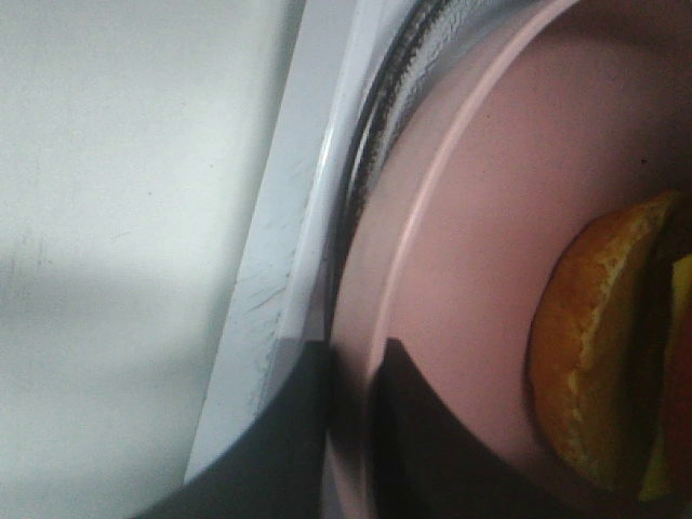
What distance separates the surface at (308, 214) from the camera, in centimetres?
Approximately 13.1 centimetres.
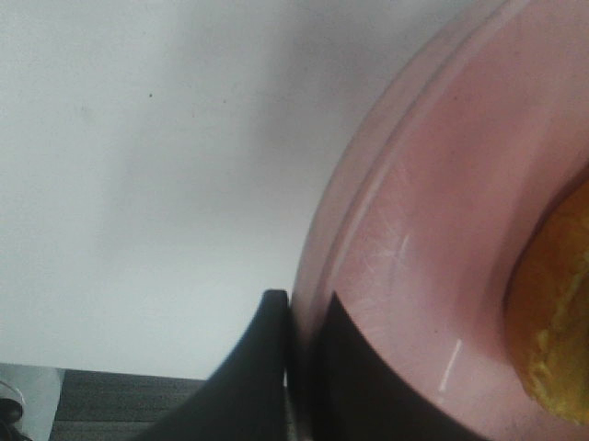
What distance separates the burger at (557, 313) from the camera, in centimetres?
Approximately 12.5 centimetres.
